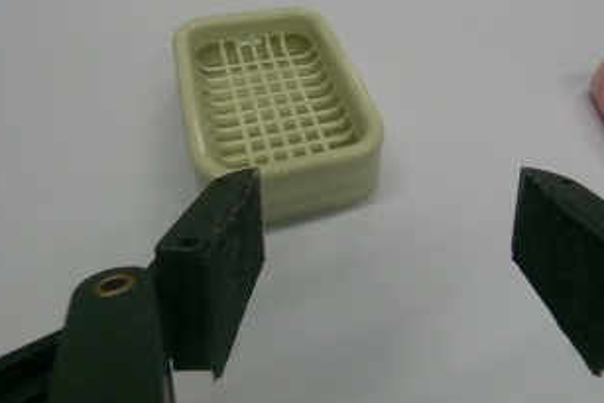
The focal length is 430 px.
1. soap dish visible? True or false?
true
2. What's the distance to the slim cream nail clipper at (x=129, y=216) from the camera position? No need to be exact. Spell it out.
not in this picture
